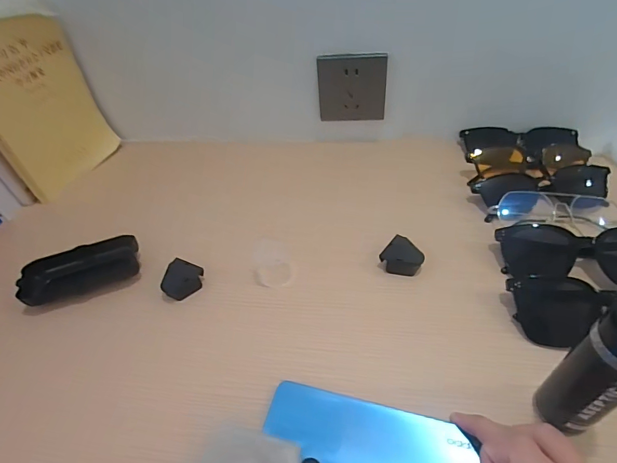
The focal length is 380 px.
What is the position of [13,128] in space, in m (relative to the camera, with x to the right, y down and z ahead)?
(-0.339, -0.119, 0.440)

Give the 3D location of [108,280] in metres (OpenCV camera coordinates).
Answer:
(-0.206, 0.051, 0.394)

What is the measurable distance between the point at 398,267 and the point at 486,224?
120 mm

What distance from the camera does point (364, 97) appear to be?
49.2cm

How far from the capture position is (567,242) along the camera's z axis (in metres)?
0.353

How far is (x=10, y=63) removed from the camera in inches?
16.68

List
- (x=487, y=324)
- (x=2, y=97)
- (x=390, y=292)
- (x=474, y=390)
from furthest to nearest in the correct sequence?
(x=2, y=97) → (x=390, y=292) → (x=487, y=324) → (x=474, y=390)

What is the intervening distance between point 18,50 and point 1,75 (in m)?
0.036

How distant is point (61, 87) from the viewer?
48.4cm

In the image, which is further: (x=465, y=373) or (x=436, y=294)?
(x=436, y=294)

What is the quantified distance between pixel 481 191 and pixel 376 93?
0.590 feet

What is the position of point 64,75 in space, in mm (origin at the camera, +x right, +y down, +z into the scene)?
(-309, -198, 484)

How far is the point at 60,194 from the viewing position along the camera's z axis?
19.56 inches

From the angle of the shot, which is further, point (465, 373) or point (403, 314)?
point (403, 314)

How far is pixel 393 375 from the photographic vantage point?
0.318 m

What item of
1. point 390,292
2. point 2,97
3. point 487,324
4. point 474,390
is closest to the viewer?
point 474,390

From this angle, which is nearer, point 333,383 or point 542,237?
point 333,383

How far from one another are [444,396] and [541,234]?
181 mm

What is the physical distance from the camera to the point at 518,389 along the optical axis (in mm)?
292

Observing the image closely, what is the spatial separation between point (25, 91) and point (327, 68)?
355mm

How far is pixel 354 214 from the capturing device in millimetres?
436

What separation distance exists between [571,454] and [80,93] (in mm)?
624

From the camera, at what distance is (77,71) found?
0.499 meters
